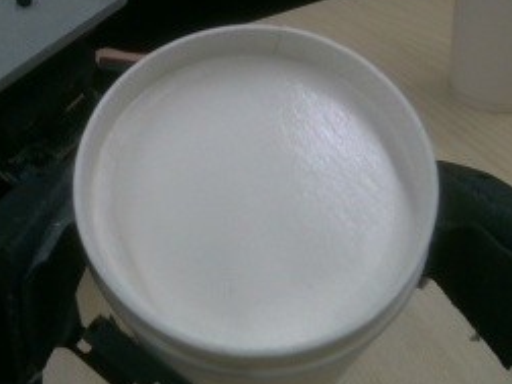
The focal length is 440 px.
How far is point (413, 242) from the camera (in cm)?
7.9
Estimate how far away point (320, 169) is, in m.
0.086
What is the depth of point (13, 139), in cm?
15.2
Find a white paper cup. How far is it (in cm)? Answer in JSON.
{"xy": [257, 177], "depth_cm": 8.4}
